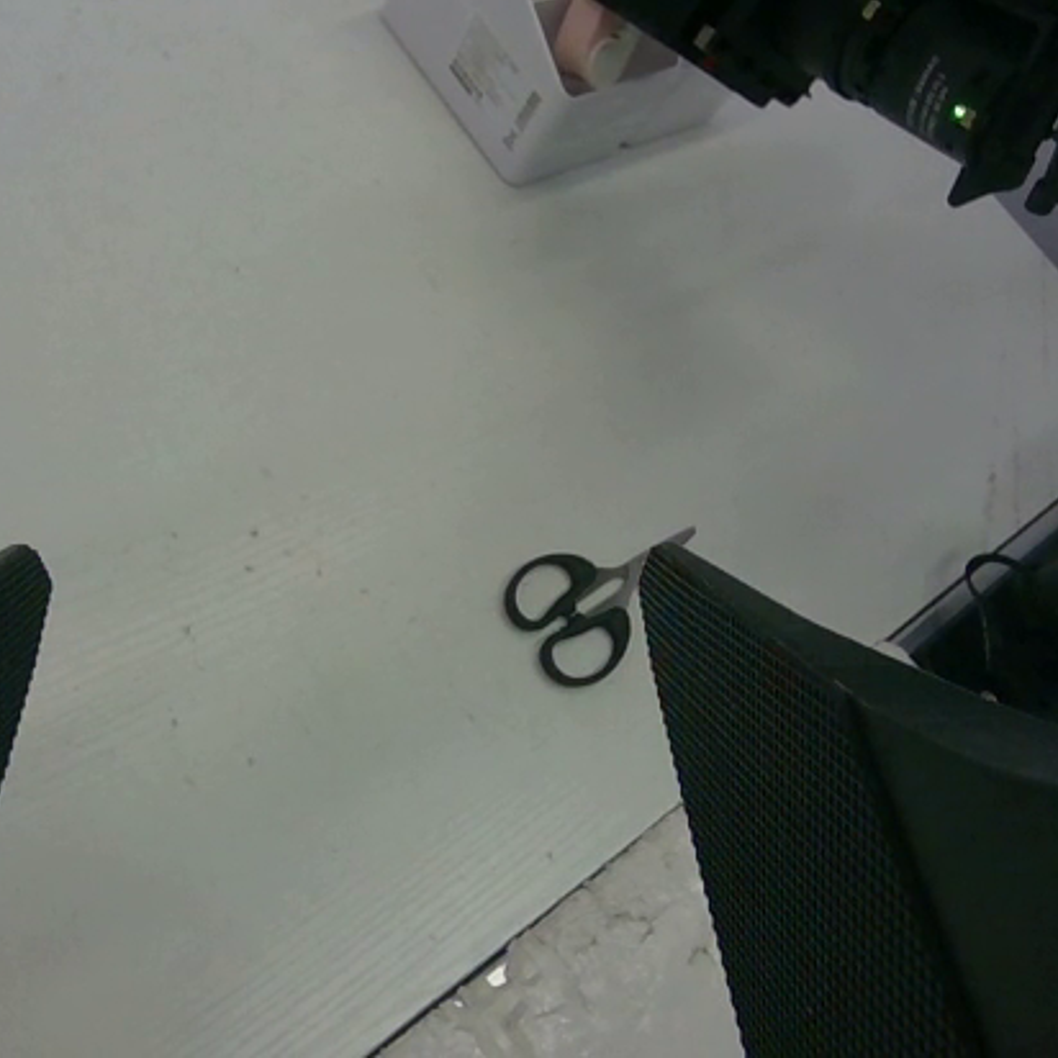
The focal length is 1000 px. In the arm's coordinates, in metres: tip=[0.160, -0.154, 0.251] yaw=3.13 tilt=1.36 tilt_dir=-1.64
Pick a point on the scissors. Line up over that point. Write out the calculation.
Scissors: at (607, 615)
Where the gripper would land: (154, 845)
Gap right in the image ≈ 0.189 m
Gap up in the image ≈ 0.105 m
Image right, in the arm's axes = (cos(yaw), sin(yaw)) = (cos(3.13), sin(3.13)) = (-1.000, 0.012)
Image up, in the arm's axes = (-sin(yaw), cos(yaw)) = (-0.012, -1.000)
Move = gap right * image right + gap up * image up = 0.189 * (-1.000, 0.012) + 0.105 * (-0.012, -1.000) = (-0.190, -0.103) m
Goal = tip + move = (0.160, -0.154) + (-0.190, -0.103) = (-0.030, -0.257) m
Distance to move = sqrt((-0.190)^2 + (-0.103)^2) = 0.216 m
Lined up before the move (within 0.02 m)? 0.216 >= 0.02, so no
